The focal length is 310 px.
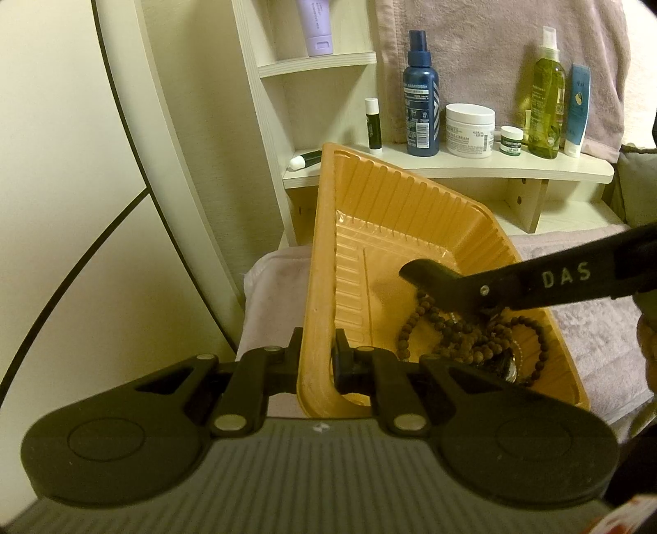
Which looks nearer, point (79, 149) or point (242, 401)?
point (242, 401)

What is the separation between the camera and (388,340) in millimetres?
211

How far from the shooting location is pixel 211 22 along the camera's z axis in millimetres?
289

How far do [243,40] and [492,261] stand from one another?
33.5 cm

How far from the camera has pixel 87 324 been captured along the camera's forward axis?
27.1 cm

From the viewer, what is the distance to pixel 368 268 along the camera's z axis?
0.878 ft

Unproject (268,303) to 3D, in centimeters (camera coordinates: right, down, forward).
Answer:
(-5.8, 4.6, 32.1)

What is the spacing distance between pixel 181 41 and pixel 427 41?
0.318 meters

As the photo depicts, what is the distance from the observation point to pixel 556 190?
0.398 m

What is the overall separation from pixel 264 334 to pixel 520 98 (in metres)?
0.437

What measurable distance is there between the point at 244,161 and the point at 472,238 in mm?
328

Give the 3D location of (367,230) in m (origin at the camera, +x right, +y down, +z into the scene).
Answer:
(0.046, -0.031, 0.315)

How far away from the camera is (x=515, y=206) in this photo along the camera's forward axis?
1.269ft

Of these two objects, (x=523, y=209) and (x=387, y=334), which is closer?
(x=387, y=334)

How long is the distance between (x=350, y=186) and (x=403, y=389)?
0.255 metres

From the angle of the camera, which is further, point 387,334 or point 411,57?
point 411,57

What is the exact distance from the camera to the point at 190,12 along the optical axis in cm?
27.4

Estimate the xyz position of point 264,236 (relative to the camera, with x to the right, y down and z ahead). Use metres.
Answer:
(-0.100, -0.040, 0.515)

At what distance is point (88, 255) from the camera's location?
28.2 cm

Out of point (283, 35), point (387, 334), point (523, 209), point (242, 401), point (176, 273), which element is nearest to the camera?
point (242, 401)

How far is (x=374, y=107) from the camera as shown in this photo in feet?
1.049

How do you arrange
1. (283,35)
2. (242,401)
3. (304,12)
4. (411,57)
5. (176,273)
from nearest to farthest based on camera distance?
1. (242,401)
2. (304,12)
3. (411,57)
4. (283,35)
5. (176,273)

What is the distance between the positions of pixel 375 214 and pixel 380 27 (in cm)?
23.0
